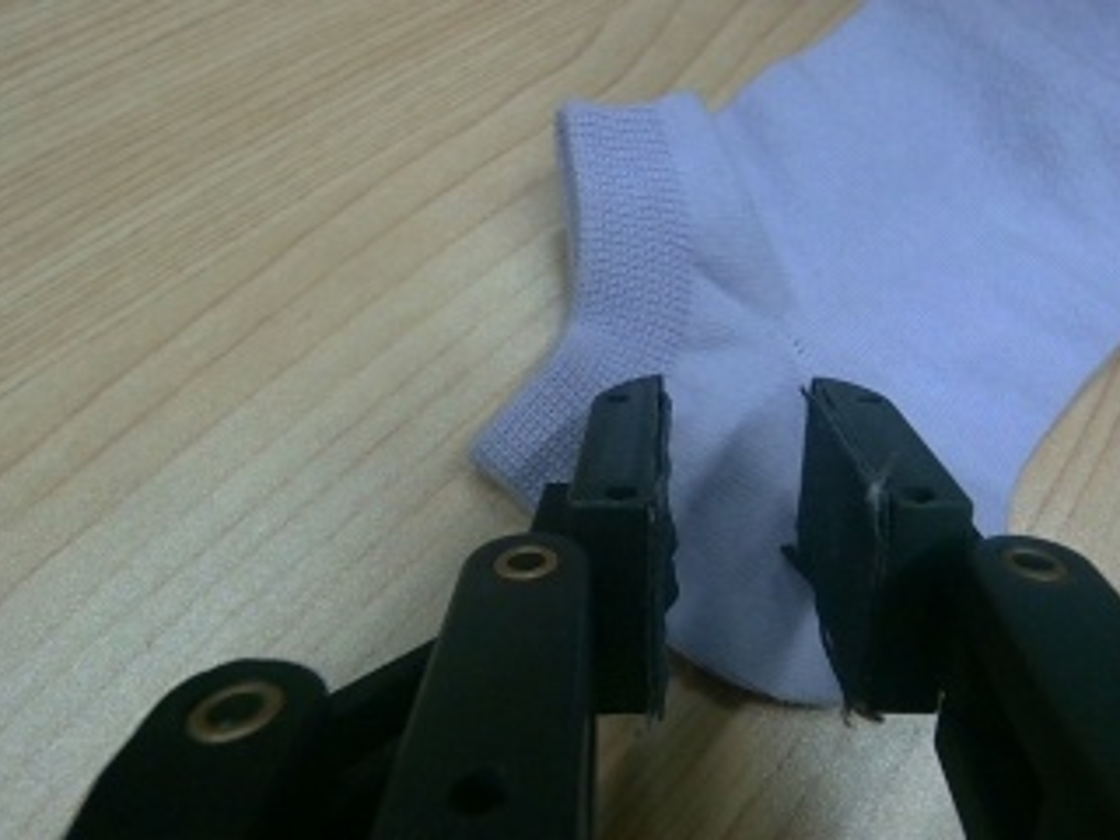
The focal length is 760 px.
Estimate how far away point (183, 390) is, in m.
0.112
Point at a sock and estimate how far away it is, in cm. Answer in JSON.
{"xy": [915, 229], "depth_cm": 13.6}
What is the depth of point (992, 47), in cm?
15.3
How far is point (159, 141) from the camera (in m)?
0.130
